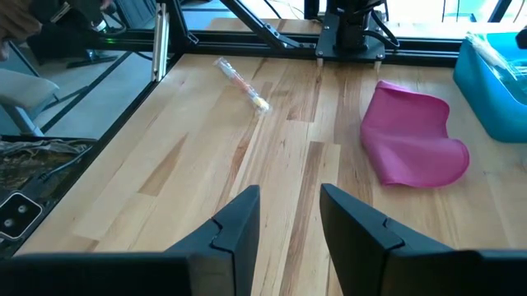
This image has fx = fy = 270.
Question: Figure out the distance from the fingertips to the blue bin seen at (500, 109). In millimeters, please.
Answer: The fingertips are 381 mm from the blue bin.

